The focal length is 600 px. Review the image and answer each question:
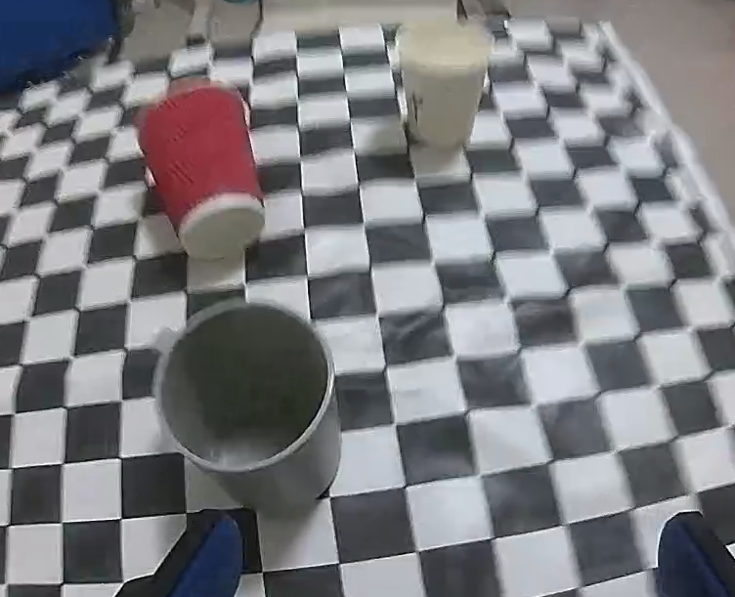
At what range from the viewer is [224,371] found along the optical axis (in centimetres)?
29.9

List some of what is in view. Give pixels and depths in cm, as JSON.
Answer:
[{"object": "grey mug", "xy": [253, 406], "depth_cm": 31.9}, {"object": "checkered cloth", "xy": [551, 377], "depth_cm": 36.2}, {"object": "red ribbed paper cup", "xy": [199, 169], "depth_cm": 37.9}, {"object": "cream paper cup", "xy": [441, 81], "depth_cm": 41.1}]

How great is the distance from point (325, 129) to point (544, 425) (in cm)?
29.6

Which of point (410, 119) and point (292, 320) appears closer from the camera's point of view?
point (292, 320)

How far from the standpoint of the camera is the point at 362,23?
1099 mm

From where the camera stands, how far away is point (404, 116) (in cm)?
49.5

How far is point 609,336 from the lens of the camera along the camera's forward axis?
0.377 m

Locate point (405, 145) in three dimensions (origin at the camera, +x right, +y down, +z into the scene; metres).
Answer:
(0.028, -0.124, 0.475)

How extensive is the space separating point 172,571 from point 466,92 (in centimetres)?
39.7

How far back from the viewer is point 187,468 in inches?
13.25

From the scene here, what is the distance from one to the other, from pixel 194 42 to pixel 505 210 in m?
1.679

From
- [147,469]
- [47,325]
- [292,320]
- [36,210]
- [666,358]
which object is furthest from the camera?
[36,210]

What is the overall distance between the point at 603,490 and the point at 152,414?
278 mm

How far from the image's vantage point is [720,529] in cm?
30.1

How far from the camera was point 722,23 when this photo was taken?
6.498 feet

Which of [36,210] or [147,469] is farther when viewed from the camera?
[36,210]

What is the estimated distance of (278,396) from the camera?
311mm

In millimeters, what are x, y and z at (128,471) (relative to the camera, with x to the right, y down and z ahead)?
(-148, 100, 336)
